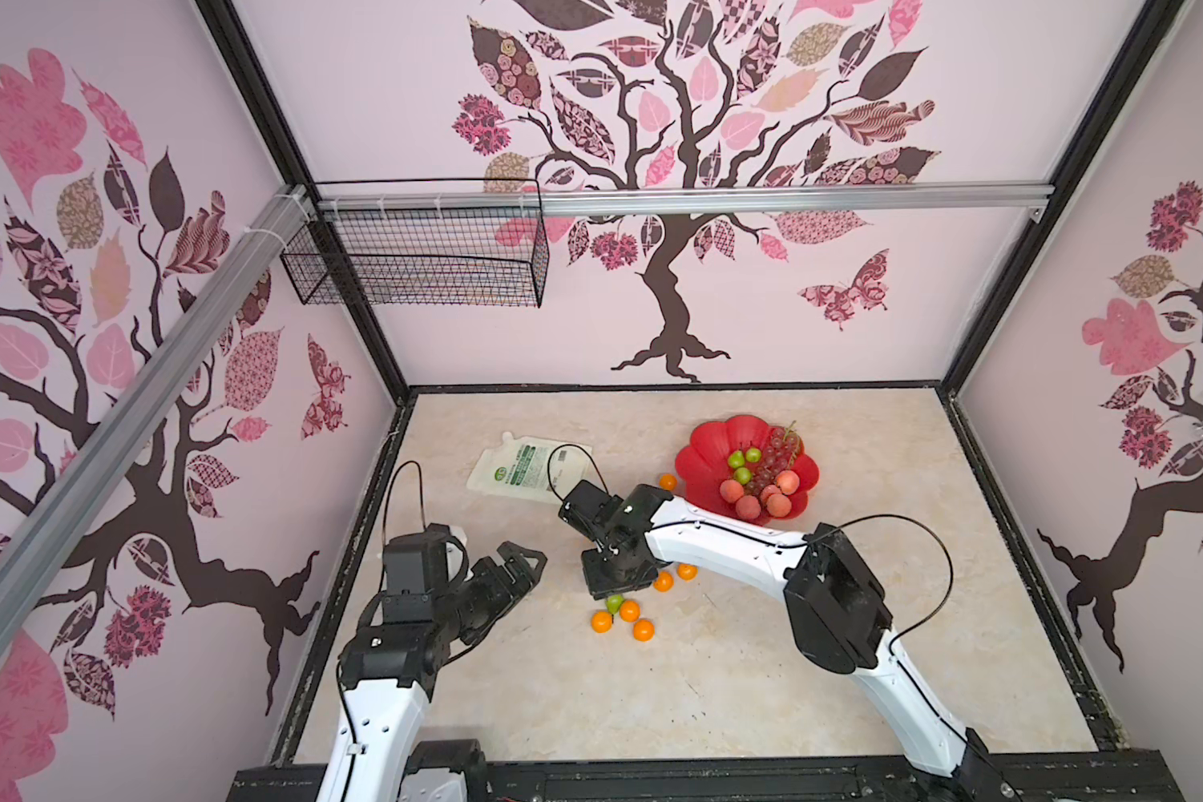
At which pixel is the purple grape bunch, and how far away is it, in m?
(784, 445), 1.058 m
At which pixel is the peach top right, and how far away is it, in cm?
(788, 481), 102.8 cm
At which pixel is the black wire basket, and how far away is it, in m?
(359, 241), 0.955 m
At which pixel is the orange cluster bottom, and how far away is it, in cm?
(643, 629), 88.4 cm
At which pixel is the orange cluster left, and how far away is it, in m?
(602, 622), 0.891 m
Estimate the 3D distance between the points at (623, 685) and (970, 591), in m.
0.581
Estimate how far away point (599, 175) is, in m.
0.927
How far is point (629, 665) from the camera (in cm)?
87.6
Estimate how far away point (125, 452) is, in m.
0.583
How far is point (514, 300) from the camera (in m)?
0.887
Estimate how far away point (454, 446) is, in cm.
113.9
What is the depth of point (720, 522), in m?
0.631
